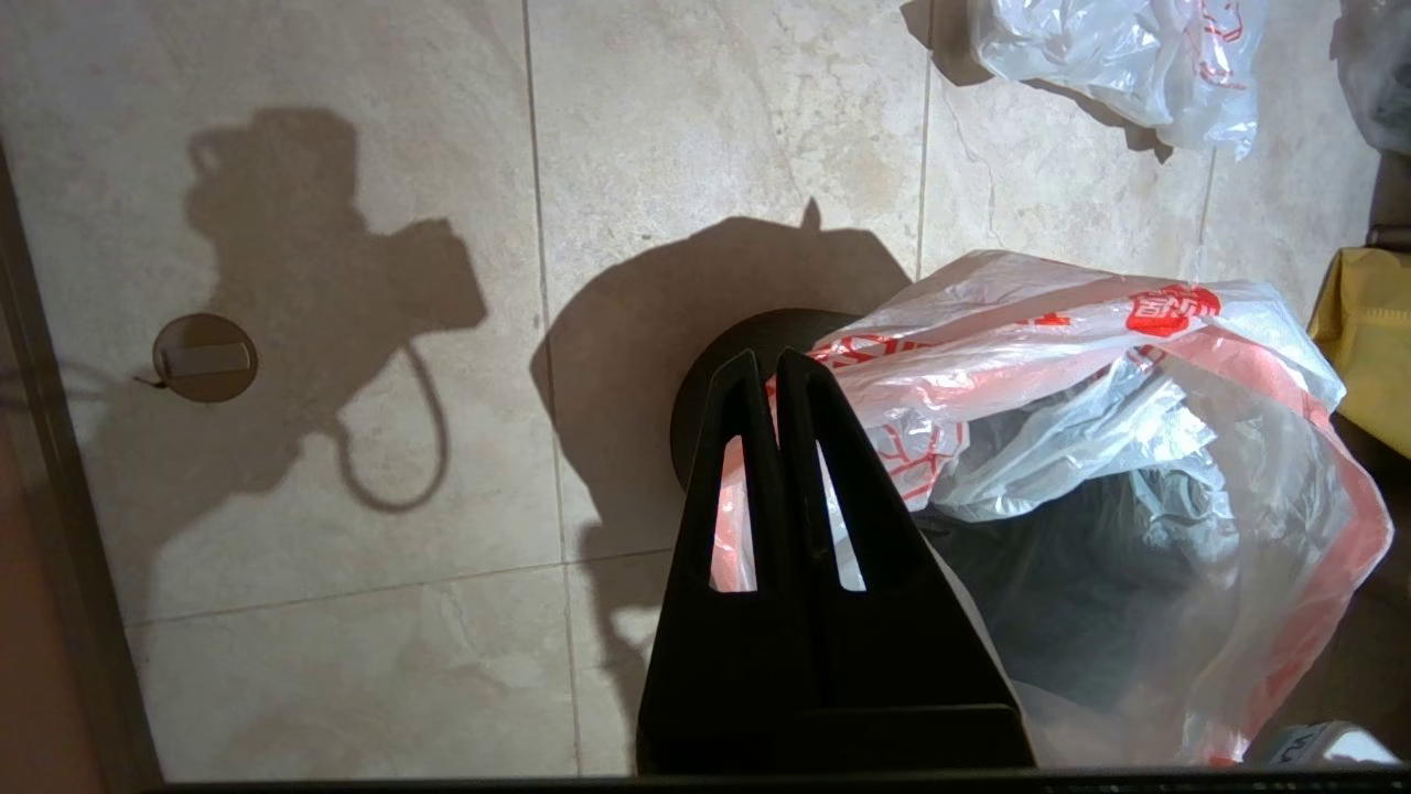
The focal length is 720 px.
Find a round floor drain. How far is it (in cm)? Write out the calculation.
Location: (203, 349)
Opposite edges: (205, 313), (205, 401)
Span in pixels = 401 - 313 = 88 px
Actual span: about 5.9 cm
Depth = focal length * actual span / span in pixels = 720 * 5.9 / 88 = 48.3 cm
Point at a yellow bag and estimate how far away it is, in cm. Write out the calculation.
Location: (1359, 329)
Opposite edges: (1360, 248), (1360, 426)
Span in pixels = 426 - 248 = 178 px
Actual span: about 17.4 cm
Depth = focal length * actual span / span in pixels = 720 * 17.4 / 178 = 70.4 cm
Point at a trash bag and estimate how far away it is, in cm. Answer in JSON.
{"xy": [1153, 56], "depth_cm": 52.2}
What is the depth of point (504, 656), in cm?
57.5
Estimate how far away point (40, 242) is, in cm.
43.0
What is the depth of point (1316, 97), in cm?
66.1
